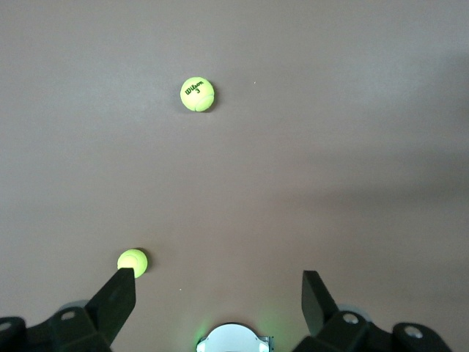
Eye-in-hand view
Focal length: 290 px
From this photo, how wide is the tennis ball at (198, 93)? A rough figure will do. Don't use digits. seven centimetres
